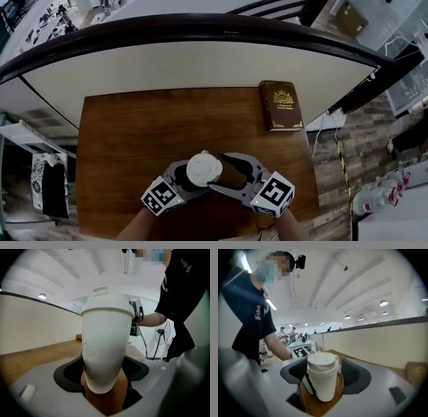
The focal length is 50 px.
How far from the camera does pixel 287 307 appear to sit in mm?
3507

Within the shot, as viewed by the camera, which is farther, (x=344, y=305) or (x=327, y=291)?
(x=344, y=305)

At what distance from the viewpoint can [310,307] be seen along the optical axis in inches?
171.47

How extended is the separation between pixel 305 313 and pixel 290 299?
1.805 meters

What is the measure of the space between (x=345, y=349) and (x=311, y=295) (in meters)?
3.827

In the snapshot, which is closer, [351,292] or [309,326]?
[351,292]

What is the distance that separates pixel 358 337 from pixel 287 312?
17.621 ft

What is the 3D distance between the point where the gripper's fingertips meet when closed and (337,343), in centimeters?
54.1

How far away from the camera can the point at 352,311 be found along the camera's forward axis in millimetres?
4852

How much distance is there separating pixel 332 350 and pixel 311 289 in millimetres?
3435

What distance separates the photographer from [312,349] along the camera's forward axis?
1.168 metres

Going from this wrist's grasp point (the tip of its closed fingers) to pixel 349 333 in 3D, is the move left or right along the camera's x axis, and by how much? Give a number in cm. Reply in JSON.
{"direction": "right", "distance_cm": 25.0}

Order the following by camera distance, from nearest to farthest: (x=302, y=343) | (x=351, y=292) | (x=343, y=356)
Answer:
(x=343, y=356)
(x=302, y=343)
(x=351, y=292)

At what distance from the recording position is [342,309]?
4901 mm

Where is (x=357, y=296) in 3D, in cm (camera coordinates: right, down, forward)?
(258.1, -277.7, 278.6)

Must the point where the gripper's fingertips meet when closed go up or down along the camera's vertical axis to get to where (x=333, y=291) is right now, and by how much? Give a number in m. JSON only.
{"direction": "up", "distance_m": 2.909}

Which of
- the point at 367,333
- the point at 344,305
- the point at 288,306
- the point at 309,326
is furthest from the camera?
the point at 309,326

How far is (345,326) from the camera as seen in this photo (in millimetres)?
5636

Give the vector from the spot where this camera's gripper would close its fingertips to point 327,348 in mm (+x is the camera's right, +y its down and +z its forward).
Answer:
(73, 222, 766)

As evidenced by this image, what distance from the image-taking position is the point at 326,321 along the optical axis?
501.7 cm

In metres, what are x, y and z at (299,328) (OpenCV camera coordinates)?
(-2.893, -0.572, 5.465)

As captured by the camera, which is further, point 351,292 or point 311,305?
point 311,305

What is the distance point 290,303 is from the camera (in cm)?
315.8

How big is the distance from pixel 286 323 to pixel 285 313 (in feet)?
3.093

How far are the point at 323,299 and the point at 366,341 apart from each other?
425.3 cm

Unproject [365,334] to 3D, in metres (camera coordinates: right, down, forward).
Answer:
(0.311, 0.005, 0.302)

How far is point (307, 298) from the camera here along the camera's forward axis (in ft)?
10.053
